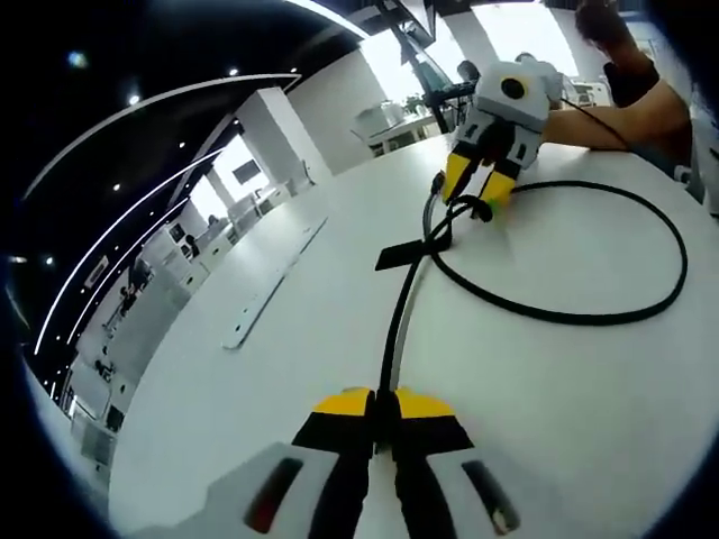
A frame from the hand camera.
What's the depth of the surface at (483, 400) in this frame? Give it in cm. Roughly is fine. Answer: The camera is 10 cm from the surface at (483, 400).
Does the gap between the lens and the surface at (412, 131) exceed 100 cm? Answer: Yes.
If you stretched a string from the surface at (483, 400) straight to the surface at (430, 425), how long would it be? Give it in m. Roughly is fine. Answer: ~0.04 m
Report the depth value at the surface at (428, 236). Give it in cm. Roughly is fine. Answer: That's 22 cm.
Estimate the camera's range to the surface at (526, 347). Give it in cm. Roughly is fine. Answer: It's roughly 11 cm from the lens.
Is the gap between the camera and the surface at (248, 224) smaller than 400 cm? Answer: Yes.
